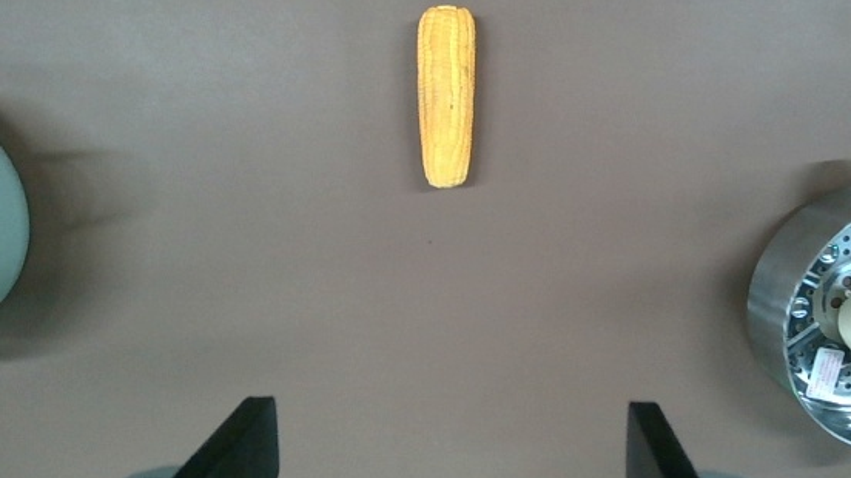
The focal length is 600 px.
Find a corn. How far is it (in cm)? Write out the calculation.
Pixel: (447, 30)
Opposite edges: (446, 6), (446, 187)
Size in the image = 187 − 6 = 181 px
Real size ≈ 15.2 cm
Distance = focal length × real size ÷ size in the image = 600 × 15.2 ÷ 181 = 50.4 cm
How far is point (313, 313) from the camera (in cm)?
57.6
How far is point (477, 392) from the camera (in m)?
0.594
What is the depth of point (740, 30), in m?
0.545
